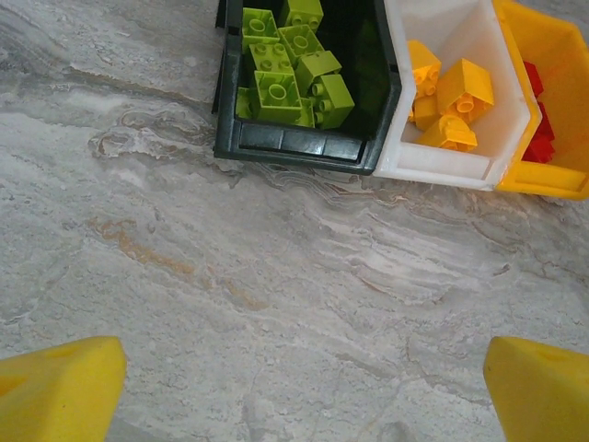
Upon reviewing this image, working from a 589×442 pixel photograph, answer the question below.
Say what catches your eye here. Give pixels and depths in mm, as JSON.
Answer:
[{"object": "orange-yellow bin", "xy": [543, 180], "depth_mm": 328}, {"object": "black bin", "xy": [294, 144], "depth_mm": 252}, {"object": "white bin", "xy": [433, 165], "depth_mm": 288}, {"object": "tabletop", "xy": [277, 295], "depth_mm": 249}]

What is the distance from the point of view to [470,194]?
346 millimetres

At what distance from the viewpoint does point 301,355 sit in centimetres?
23.9

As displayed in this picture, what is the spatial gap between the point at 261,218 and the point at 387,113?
117 mm

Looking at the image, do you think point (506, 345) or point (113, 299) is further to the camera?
point (113, 299)

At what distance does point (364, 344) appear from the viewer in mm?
257

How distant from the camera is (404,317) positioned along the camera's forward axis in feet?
0.903

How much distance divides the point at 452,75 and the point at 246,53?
0.584ft

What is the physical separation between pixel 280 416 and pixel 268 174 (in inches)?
6.60

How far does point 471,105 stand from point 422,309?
0.178 meters

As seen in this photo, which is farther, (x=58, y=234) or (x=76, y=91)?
(x=76, y=91)

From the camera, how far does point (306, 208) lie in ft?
0.920

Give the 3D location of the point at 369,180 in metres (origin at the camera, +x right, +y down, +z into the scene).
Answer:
(0.061, -0.036, 0.311)

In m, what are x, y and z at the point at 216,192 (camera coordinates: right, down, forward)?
(-0.059, -0.021, 0.260)

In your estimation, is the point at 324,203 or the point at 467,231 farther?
the point at 467,231

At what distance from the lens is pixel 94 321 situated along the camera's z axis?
0.680 feet

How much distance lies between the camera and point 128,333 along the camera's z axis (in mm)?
211

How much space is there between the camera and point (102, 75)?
264 mm
